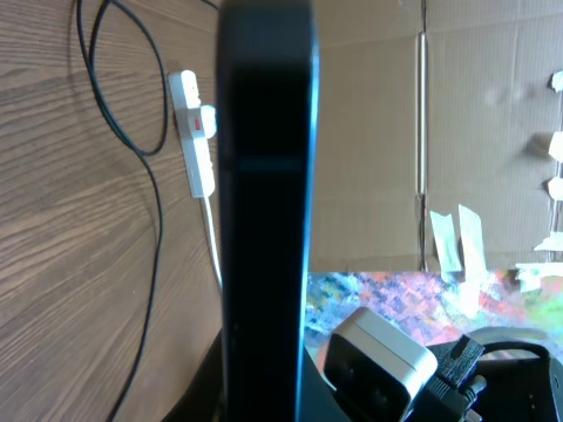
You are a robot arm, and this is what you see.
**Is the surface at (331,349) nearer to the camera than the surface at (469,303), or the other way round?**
The surface at (331,349).

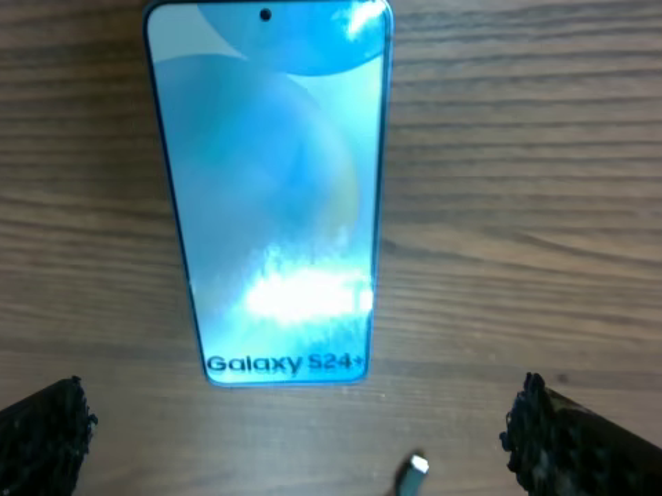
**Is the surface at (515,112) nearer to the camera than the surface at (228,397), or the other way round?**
The surface at (515,112).

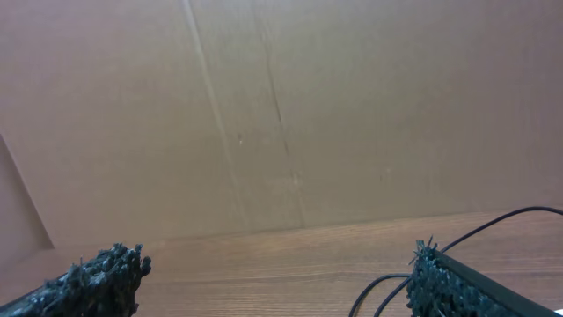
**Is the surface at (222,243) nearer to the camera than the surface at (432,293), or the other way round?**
The surface at (432,293).

